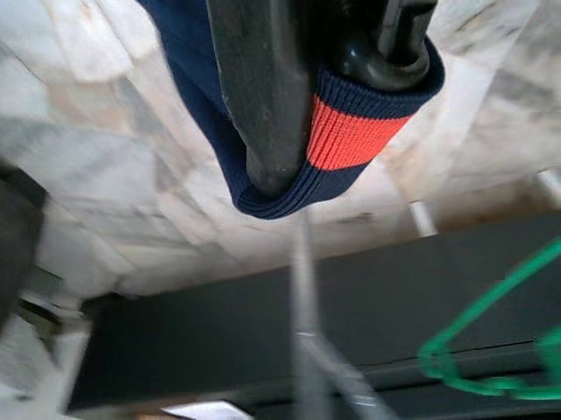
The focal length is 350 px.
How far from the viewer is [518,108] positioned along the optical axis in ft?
2.904

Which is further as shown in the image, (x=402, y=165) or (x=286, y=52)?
(x=402, y=165)

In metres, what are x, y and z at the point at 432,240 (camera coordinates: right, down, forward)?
(0.400, 0.073, 0.915)

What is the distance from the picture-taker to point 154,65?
786mm

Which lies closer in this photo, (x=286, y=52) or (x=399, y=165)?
(x=286, y=52)

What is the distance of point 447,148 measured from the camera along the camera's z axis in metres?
0.961

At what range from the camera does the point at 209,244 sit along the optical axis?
1226 millimetres

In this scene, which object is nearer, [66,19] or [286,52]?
[286,52]

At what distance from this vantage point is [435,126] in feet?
2.987

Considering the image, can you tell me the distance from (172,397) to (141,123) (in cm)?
69.4

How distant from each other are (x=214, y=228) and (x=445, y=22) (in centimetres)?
85.1

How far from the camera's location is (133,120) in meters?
0.878

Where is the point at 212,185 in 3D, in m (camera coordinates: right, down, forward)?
(-0.202, -0.079, 1.035)

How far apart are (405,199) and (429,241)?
0.709 ft

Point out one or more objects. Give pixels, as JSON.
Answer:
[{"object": "red band", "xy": [351, 131]}]

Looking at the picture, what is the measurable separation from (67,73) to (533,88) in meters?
1.113

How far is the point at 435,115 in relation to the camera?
2.923 ft

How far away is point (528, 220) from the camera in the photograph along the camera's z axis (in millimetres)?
875
